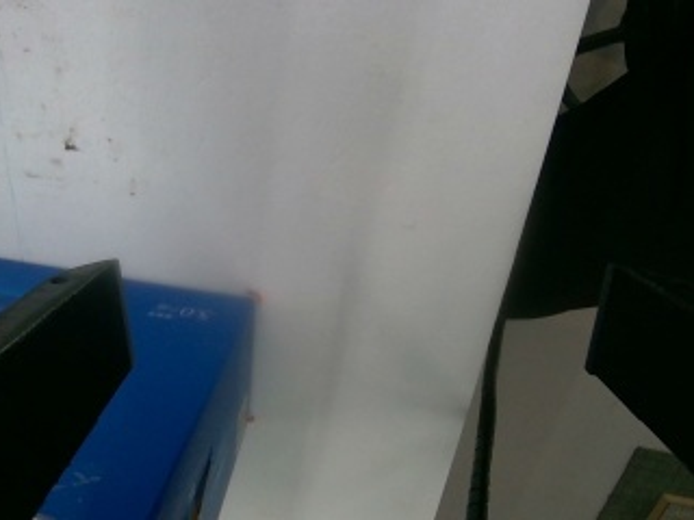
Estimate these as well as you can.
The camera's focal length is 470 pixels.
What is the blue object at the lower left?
It is a blue box with faint pale printing on it.
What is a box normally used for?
A box is normally used for storing or carrying things.
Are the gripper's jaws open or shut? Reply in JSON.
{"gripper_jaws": "open"}
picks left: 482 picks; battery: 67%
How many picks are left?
482 picks
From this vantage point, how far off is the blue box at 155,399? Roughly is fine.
Approx. 194 millimetres.
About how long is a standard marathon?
A standard marathon is about 42.2 kilometres long.
